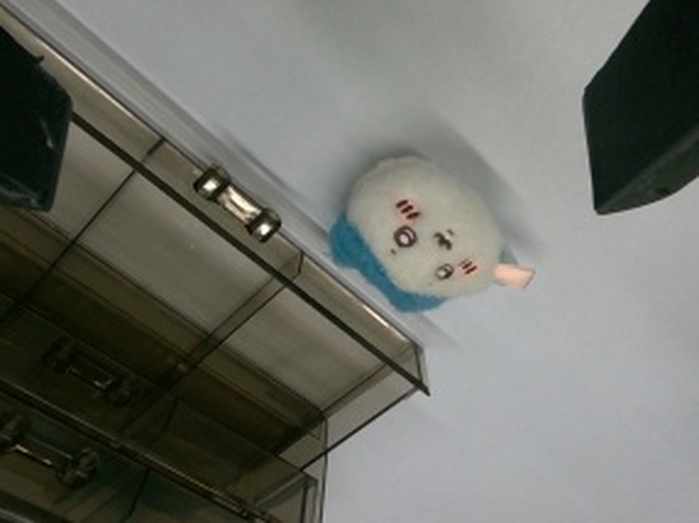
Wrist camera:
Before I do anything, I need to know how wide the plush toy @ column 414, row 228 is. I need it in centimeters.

6

